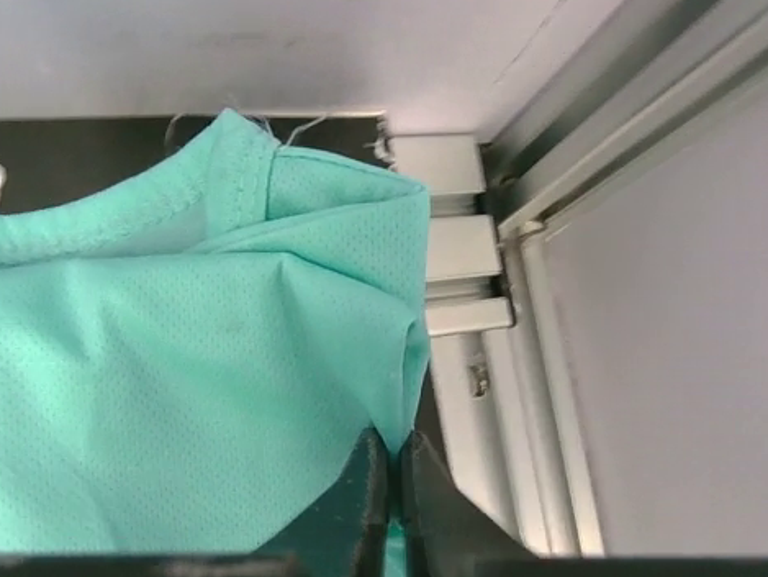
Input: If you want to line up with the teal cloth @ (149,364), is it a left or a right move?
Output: left
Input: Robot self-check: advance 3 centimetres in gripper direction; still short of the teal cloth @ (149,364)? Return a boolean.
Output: False
